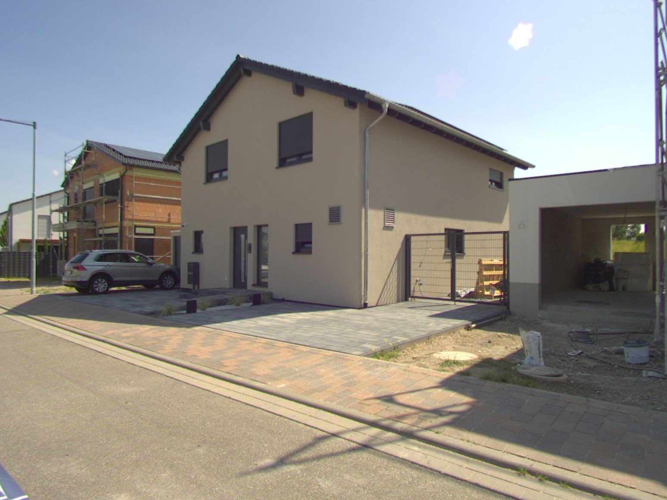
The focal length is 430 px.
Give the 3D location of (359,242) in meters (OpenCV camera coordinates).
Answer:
(0.67, -0.18, 10.97)

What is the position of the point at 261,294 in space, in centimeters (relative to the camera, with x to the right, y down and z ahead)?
(-215, 128, 1269)

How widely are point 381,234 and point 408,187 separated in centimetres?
191

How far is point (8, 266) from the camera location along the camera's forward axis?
29.3 metres

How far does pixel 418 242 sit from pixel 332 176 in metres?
3.37

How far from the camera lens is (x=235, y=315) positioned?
9766mm

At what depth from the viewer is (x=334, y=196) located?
37.8 feet

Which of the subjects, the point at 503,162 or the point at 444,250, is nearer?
the point at 444,250

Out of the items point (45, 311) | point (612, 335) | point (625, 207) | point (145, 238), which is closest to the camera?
point (612, 335)

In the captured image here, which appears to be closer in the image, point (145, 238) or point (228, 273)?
point (228, 273)

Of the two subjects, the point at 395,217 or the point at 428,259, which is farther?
the point at 428,259

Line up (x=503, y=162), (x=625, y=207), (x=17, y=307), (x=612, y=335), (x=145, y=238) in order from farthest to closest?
(x=145, y=238), (x=503, y=162), (x=625, y=207), (x=17, y=307), (x=612, y=335)

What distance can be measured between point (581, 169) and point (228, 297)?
918 cm

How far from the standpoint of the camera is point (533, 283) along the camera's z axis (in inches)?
398

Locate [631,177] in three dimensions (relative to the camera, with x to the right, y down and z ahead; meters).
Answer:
(6.12, -1.45, 8.96)

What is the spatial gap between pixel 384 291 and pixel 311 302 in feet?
6.75

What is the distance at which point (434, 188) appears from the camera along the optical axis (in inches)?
539

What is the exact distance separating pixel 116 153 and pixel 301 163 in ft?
51.0

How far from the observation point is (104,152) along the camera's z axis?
74.8 ft

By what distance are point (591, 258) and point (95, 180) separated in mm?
24959

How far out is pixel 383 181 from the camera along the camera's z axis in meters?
11.7

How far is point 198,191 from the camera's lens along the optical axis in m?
16.5

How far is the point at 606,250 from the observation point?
15.9 meters
